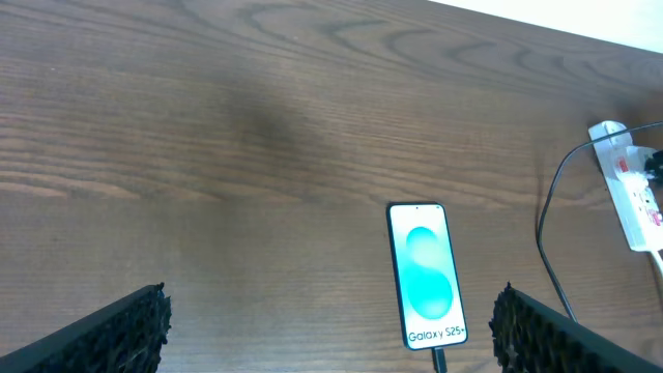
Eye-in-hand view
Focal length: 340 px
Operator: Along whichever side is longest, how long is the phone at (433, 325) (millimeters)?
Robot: Around 159 millimeters
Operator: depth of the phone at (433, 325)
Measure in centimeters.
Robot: Around 35.9 centimeters
